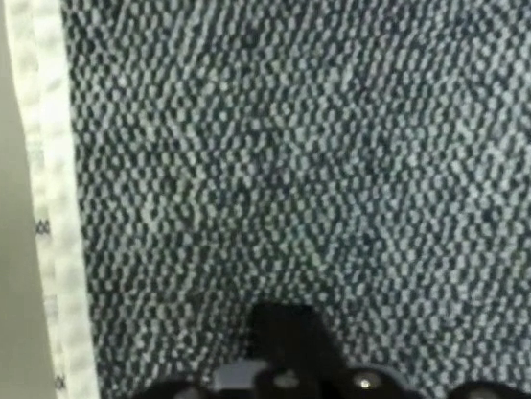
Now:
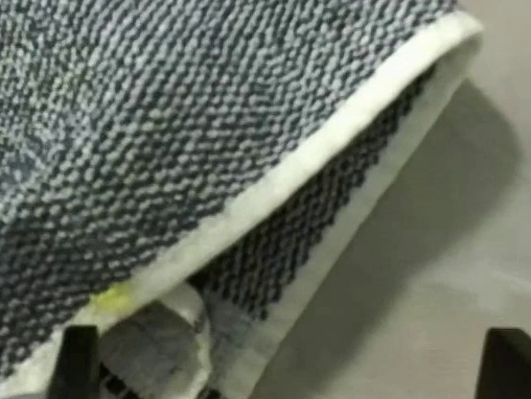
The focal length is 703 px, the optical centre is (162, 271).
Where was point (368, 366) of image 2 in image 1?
out of view
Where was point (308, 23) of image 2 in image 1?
out of view
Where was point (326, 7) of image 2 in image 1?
out of view
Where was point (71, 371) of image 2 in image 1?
on the gripper
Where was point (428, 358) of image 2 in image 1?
out of view
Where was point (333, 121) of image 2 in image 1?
out of view
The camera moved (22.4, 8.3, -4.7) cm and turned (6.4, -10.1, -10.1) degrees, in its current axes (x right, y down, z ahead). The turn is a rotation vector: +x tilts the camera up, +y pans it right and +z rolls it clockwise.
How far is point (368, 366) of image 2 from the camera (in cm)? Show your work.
In image 1: out of view, so can't triangulate
Estimated depth ≈ 19.6 cm
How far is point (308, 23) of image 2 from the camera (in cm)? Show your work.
In image 1: out of view, so can't triangulate
Estimated depth ≈ 18.3 cm
